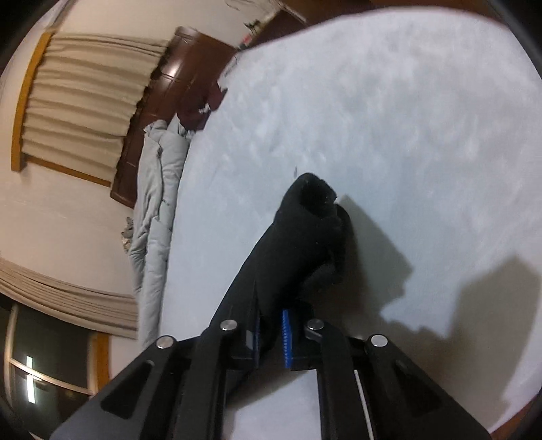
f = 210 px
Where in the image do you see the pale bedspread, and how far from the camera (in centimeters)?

x=406, y=118, 13.4 centimetres

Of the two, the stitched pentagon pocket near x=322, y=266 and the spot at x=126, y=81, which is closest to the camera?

I don't see the stitched pentagon pocket anywhere in the frame.

